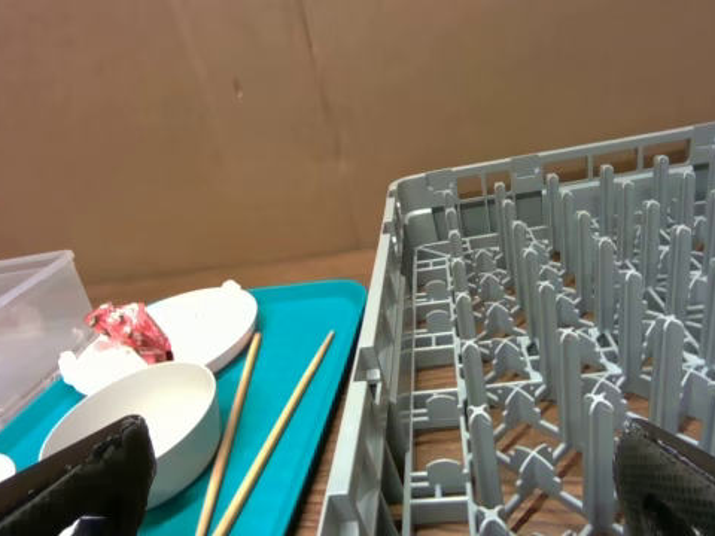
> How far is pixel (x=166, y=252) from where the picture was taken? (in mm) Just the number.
716
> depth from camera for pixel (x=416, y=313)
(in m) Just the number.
0.454
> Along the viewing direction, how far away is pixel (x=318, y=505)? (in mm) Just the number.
302
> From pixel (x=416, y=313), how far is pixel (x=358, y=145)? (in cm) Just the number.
24.4
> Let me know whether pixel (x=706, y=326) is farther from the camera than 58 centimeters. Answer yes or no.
no
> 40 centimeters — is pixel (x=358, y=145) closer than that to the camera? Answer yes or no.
no
